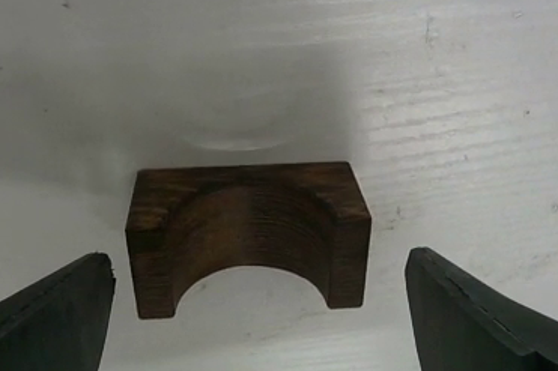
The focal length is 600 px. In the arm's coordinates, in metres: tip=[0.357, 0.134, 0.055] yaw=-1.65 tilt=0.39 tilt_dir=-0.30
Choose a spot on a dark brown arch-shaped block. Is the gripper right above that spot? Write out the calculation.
Dark brown arch-shaped block: pixel (295, 218)
Spot straight below the gripper: (256, 241)
Gap right in the image ~ 0.009 m
Gap up in the image ~ 0.008 m
Image right, in the arm's axes = (cos(yaw), sin(yaw)) = (cos(-1.65), sin(-1.65)) = (-0.079, -0.997)
Image up, in the arm's axes = (-sin(yaw), cos(yaw)) = (0.997, -0.079)
Move = gap right * image right + gap up * image up = 0.009 * (-0.079, -0.997) + 0.008 * (0.997, -0.079) = (0.007, -0.010) m
Target = tip + move = (0.357, 0.134) + (0.007, -0.010) = (0.364, 0.124) m
Length of the move = sqrt(0.007**2 + (-0.010)**2) = 0.012 m
Lined up (within 0.02 m)? 0.012 < 0.02, so yes
